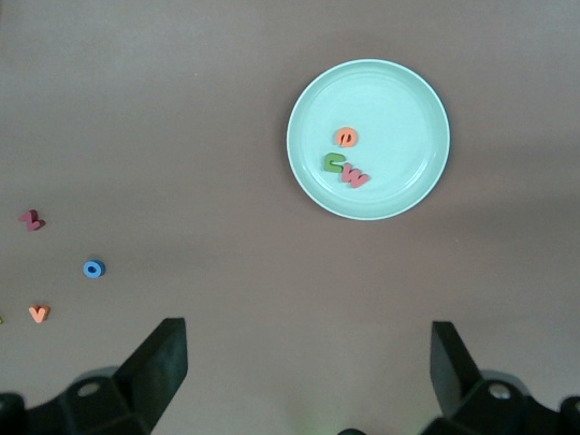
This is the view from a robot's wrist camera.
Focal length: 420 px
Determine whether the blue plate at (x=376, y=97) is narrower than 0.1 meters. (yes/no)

No

